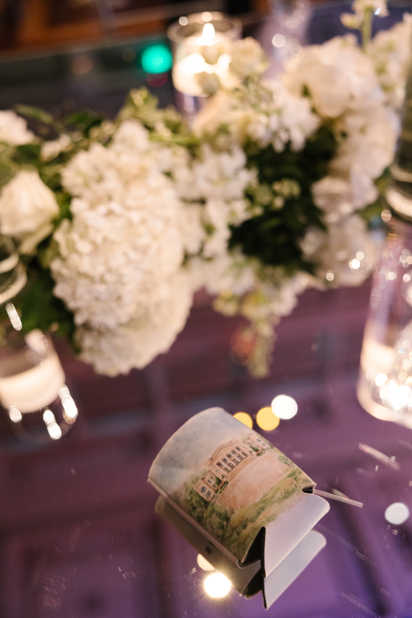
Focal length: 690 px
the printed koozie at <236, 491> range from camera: 0.358 m.
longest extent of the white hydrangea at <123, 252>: 0.168 m.
